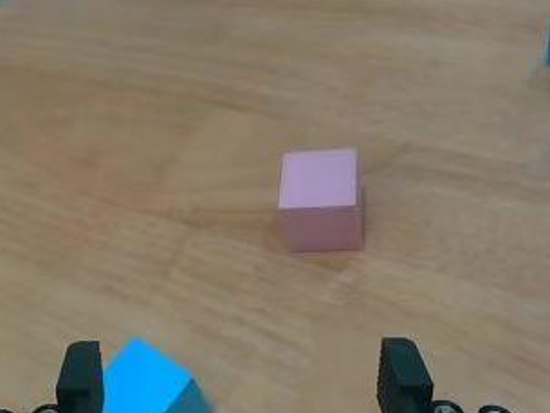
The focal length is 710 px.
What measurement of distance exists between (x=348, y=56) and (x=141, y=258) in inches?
6.12

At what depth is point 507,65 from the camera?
1.154 ft

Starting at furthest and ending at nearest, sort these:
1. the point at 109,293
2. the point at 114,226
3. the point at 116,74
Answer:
the point at 116,74 > the point at 114,226 > the point at 109,293

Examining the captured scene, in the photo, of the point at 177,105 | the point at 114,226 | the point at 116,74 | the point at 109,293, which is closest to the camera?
the point at 109,293

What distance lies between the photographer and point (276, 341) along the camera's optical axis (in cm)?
28.1

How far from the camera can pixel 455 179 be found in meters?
0.315

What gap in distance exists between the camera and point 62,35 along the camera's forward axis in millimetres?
449

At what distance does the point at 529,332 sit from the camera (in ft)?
0.871

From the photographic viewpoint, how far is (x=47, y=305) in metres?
0.312

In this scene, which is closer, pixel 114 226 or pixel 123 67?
pixel 114 226

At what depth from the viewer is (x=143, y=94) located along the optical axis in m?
0.393

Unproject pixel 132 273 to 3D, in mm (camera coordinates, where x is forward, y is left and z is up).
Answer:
(315, 64, -30)

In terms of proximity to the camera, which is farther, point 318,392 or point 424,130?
point 424,130

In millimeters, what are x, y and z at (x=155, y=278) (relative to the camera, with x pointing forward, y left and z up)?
(311, 53, -32)

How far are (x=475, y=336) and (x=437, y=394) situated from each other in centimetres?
2.7

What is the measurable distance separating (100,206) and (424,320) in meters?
0.164

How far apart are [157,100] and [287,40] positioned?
81 mm

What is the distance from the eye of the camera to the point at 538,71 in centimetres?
34.6

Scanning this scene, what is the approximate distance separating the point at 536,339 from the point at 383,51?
175mm

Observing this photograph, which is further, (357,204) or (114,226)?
(114,226)

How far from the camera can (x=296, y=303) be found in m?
0.290

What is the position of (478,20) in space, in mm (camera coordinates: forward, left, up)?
(377, -105, 97)

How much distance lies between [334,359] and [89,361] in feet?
0.414
